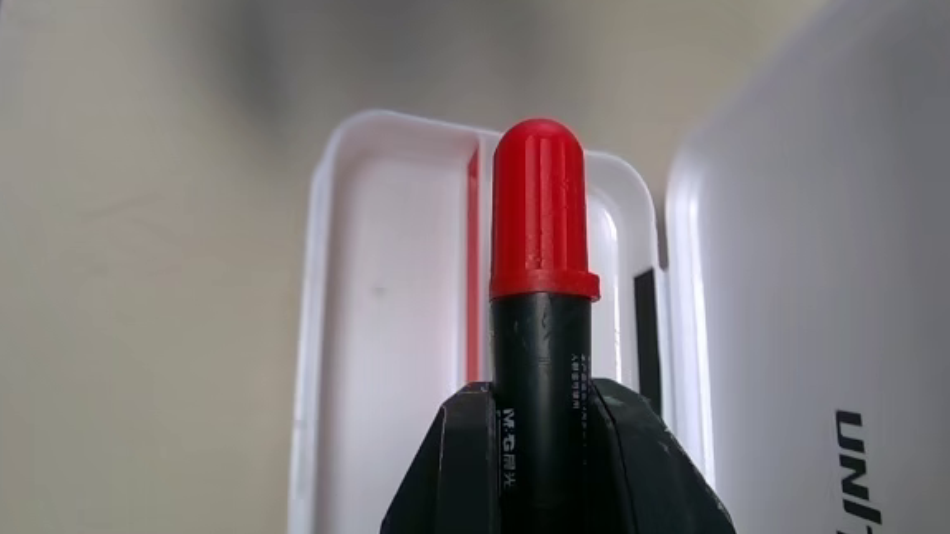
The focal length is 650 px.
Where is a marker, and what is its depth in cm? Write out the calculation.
Position in the image: (544, 219)
Edge pixels: (496, 400), (587, 400)
Span in the image = 587 - 496 = 91 px
Real span ≈ 1.6 cm
Depth = focal length · real span / span in the image = 650 · 1.6 / 91 = 11.4 cm
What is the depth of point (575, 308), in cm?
11.3
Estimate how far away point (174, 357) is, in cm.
15.0
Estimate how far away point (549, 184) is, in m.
0.115
